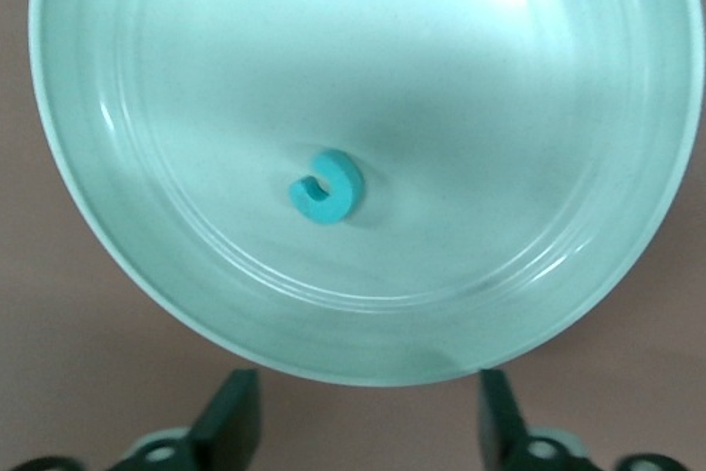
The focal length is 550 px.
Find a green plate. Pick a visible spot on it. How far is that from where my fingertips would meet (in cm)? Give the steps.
Where the fingertips would meet: pixel (367, 394), depth: about 16.4 cm
Green plate: pixel (157, 7), depth: about 17.4 cm
Ahead = object depth - fingertip depth = 17.4 - 16.4 = 1.0 cm
Right of the fingertips: about -6.7 cm
Down from the fingertips: about -11.8 cm
Straight-line distance = sqrt(ahead^2 + right^2 + down^2) = sqrt(1.0^2 + (-6.7)^2 + (-11.8)^2) = 13.6 cm
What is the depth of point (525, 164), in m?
0.183
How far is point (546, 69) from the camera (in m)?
0.173
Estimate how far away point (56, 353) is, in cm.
23.4
